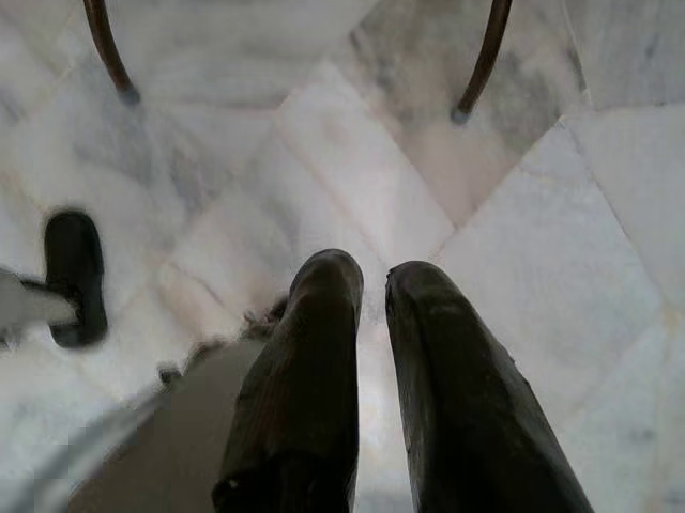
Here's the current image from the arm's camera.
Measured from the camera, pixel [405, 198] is 63.3 centimetres away.
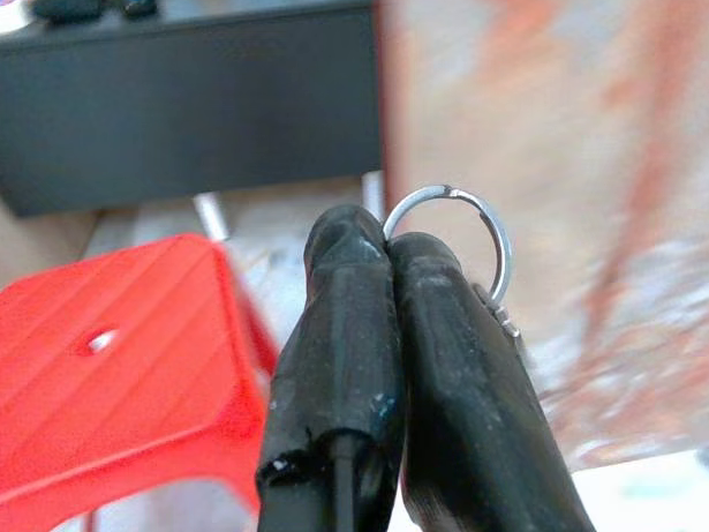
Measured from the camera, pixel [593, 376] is 36.9 centimetres away.
